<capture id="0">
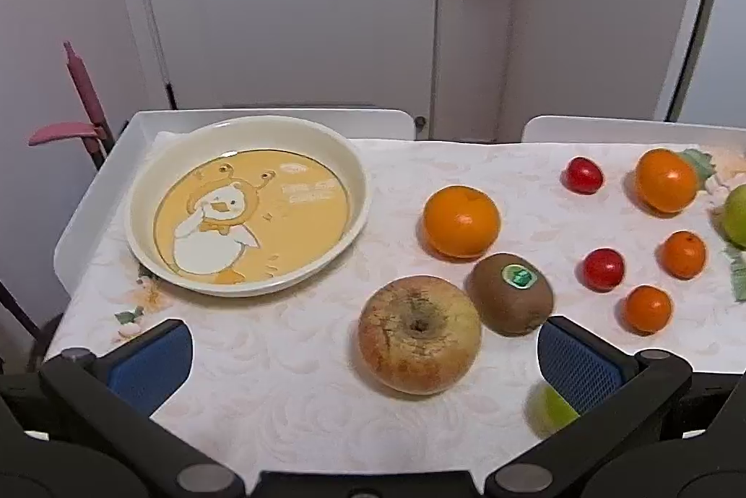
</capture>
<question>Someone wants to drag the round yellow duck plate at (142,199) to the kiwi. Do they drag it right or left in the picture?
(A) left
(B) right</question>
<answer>B</answer>
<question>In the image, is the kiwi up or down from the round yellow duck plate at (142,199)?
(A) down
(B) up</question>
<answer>A</answer>
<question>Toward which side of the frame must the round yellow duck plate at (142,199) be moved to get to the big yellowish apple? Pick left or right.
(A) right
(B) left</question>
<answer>A</answer>
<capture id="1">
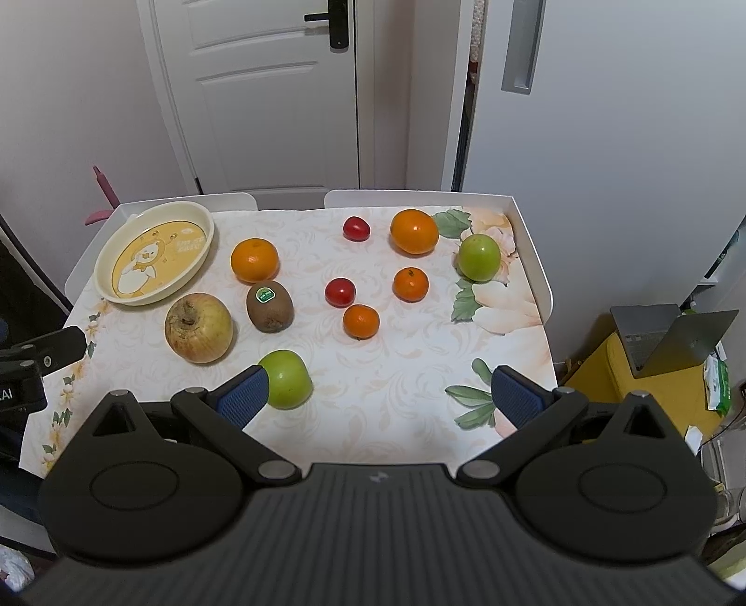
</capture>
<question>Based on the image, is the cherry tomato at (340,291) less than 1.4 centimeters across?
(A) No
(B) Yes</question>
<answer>A</answer>
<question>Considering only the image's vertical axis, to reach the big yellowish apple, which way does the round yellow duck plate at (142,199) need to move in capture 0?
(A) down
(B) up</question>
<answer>A</answer>
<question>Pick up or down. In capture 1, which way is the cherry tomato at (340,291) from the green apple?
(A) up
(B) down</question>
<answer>A</answer>
